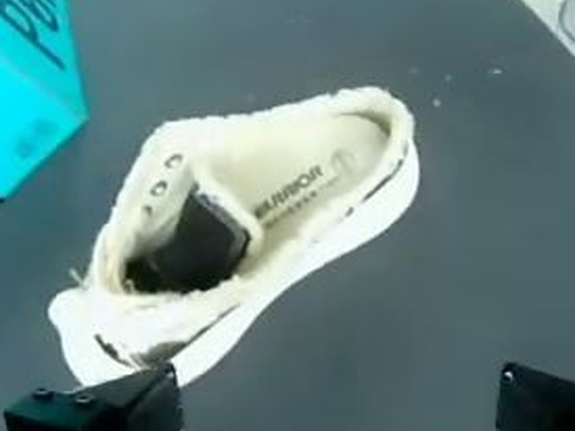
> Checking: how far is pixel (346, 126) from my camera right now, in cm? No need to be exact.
25 cm, roughly.
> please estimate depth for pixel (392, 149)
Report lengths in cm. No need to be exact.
I'd estimate 23 cm.
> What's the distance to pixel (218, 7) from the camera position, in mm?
362 mm or so.
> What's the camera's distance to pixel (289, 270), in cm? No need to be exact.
That's 18 cm.
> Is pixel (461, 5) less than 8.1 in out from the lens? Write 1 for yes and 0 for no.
0
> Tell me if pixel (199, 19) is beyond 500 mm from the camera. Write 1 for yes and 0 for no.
0
